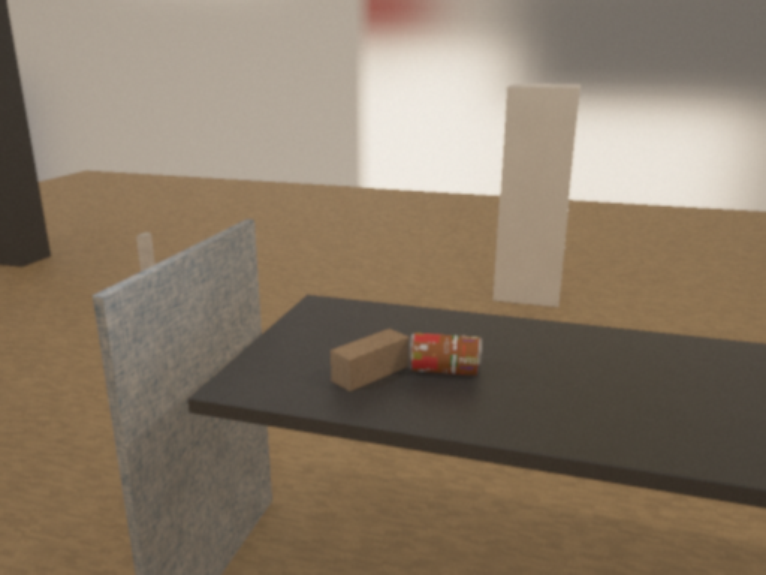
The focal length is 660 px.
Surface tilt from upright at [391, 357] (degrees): 0
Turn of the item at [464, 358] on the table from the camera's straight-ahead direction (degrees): 81
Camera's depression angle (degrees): 20
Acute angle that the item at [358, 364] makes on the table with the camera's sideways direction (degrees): 43
